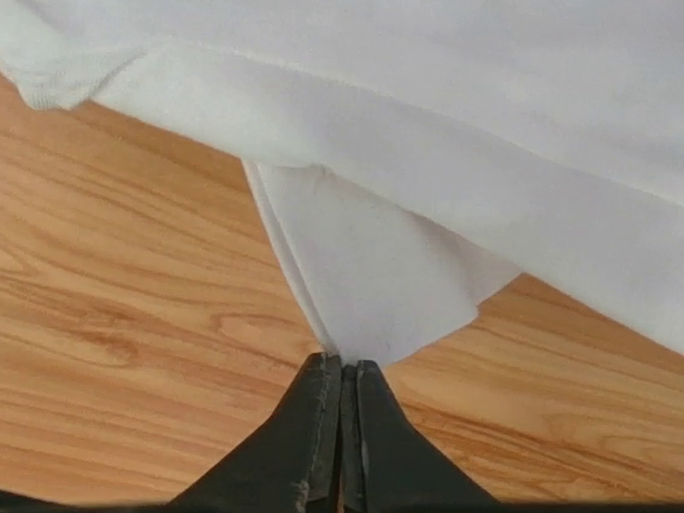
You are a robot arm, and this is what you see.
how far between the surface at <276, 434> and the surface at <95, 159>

approximately 10.2 cm

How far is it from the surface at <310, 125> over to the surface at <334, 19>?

approximately 2.3 cm

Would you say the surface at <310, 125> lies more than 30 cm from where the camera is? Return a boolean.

false

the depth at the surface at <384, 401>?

approximately 11.9 cm

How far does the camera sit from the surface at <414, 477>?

approximately 8.8 cm

